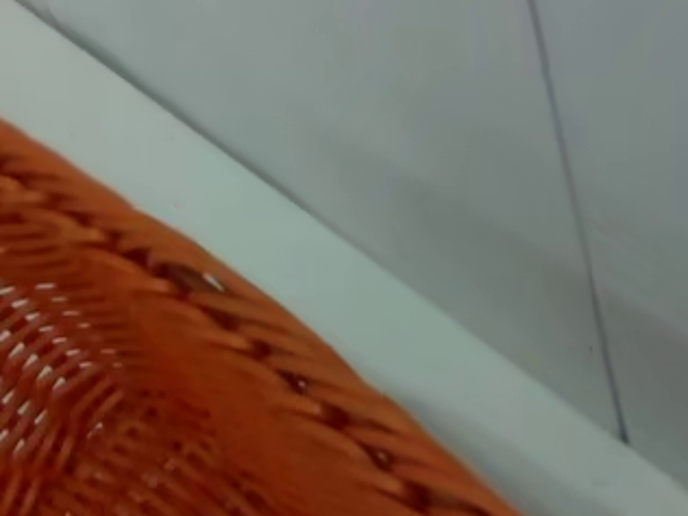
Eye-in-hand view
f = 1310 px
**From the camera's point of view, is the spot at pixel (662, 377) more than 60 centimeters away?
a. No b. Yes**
a.

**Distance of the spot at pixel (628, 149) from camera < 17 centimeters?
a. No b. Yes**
a.

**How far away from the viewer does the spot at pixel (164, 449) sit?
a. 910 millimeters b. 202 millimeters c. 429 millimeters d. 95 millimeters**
c.

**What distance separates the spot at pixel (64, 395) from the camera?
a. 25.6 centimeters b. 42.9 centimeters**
b.

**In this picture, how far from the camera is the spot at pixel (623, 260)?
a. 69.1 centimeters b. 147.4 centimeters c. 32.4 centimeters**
c.

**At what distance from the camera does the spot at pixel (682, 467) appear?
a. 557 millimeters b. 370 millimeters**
b.

